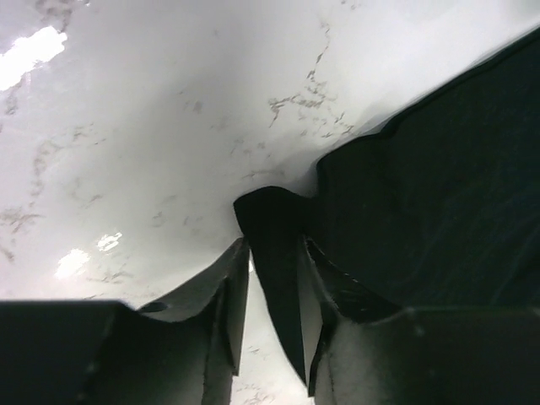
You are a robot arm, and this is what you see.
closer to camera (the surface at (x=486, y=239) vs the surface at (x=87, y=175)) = the surface at (x=87, y=175)
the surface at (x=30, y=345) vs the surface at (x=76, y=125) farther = the surface at (x=76, y=125)
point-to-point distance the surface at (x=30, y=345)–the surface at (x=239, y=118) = 4 inches
